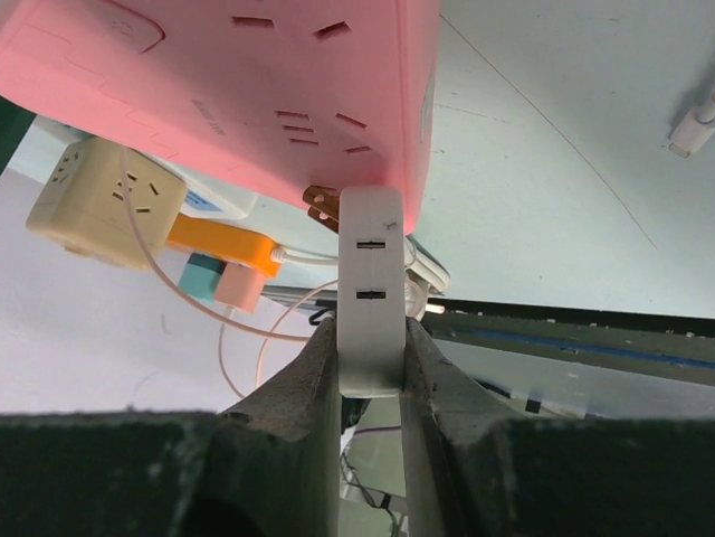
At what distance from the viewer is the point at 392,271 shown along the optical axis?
126mm

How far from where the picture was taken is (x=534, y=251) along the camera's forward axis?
0.276 meters

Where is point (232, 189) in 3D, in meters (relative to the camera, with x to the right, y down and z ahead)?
(-0.078, -0.050, 0.306)

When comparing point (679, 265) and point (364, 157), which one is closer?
point (364, 157)

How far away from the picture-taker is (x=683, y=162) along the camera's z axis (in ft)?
0.530

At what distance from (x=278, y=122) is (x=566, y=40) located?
0.085 metres

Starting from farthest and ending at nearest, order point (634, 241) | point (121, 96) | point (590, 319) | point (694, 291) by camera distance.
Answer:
point (590, 319)
point (694, 291)
point (634, 241)
point (121, 96)

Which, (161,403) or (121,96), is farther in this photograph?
(161,403)

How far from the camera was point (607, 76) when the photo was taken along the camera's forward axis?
140 mm

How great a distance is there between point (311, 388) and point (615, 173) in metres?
0.155

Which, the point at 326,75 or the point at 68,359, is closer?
the point at 326,75

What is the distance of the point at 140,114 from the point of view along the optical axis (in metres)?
0.127

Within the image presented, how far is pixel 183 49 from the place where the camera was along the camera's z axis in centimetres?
10.0

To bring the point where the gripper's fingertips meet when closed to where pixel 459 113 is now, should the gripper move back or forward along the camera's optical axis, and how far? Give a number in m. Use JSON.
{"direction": "forward", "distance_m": 0.033}

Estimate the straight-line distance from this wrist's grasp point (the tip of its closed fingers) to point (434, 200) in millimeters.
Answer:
131

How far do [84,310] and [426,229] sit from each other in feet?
2.109

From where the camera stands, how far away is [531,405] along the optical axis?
93.5 cm

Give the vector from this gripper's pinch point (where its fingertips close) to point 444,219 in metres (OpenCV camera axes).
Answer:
(0.046, -0.046, 0.132)

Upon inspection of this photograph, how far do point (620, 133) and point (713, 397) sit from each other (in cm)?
38.0

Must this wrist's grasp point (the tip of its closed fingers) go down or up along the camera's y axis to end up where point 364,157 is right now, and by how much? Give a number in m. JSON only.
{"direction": "up", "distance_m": 0.047}

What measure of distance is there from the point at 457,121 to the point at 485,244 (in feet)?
0.394

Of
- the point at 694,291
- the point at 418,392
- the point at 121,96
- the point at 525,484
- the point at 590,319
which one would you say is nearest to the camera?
the point at 525,484

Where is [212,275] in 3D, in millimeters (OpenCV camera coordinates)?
(-150, 8, 506)

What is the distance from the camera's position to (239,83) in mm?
108

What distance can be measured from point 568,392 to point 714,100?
0.627 m

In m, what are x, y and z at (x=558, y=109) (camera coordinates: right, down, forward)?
(0.068, -0.054, 0.160)

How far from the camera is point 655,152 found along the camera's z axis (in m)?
0.163
